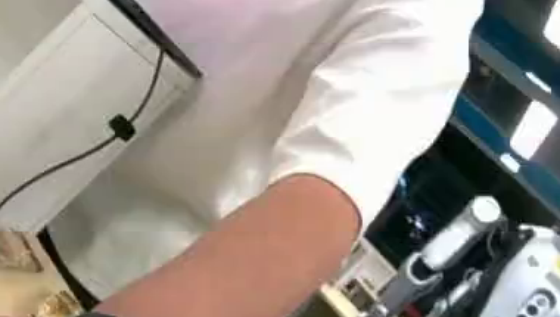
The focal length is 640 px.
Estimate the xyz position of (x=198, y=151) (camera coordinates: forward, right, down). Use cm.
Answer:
(73.0, -9.5, -0.9)

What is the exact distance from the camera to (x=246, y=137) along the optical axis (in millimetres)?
715

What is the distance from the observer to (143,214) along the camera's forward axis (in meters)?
0.770

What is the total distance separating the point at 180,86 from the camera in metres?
0.691

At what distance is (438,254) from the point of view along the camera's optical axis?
212.5cm

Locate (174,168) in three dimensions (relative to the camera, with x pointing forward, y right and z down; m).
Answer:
(0.740, -0.124, 0.011)

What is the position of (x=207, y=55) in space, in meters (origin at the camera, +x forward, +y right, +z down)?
(0.733, -0.086, -0.120)

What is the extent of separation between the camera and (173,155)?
29.13 inches

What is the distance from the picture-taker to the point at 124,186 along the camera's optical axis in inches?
30.43

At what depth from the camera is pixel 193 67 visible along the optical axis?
2.342 ft

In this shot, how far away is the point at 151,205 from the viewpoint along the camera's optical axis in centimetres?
76.6

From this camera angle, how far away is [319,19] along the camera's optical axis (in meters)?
0.685
